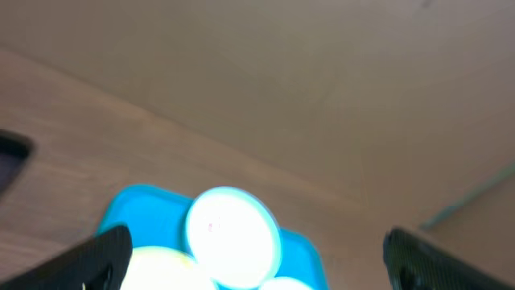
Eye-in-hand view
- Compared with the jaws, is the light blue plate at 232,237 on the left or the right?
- Left.
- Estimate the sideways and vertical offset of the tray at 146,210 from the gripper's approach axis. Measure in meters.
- Left by 0.184 meters, down by 0.210 meters.
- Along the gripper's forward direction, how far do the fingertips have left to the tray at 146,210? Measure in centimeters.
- 26.5 centimeters.
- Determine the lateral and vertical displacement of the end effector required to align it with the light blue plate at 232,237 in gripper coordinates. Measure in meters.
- Left by 0.047 meters, down by 0.281 meters.
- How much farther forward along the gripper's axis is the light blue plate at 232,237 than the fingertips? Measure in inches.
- 10.9 inches.
